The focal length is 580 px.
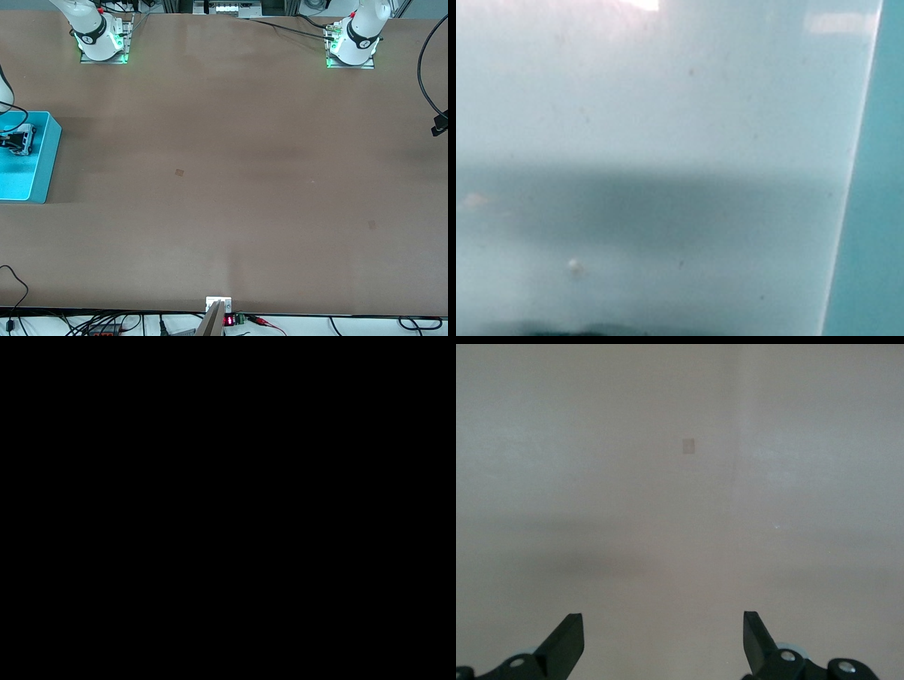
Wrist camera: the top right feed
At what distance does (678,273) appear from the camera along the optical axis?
23.7 cm

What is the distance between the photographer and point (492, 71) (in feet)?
0.703

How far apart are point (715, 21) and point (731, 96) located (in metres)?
0.029

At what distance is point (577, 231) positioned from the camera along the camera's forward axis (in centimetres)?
22.8

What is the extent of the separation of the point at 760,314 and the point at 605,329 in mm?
66

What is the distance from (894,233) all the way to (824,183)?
0.122ft

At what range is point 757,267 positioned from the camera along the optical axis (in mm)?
243

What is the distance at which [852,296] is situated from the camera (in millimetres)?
235

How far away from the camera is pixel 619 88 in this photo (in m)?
0.224

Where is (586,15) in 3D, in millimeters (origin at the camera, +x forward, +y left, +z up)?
(218, 35, 57)

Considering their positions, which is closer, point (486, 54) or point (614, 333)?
point (486, 54)

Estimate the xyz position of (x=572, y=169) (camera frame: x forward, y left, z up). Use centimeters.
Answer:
(22.4, 4.2, 0.0)

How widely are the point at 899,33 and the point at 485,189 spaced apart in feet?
0.549

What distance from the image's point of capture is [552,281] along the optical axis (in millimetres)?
228

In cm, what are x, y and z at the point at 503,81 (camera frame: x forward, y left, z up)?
(21.5, 6.7, 3.2)

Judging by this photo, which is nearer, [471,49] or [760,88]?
[471,49]

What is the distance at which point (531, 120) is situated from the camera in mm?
219

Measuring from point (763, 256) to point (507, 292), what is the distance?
0.106 metres

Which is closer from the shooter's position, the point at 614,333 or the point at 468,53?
the point at 468,53

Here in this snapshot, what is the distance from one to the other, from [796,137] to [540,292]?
0.121 metres

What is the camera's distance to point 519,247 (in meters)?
0.224
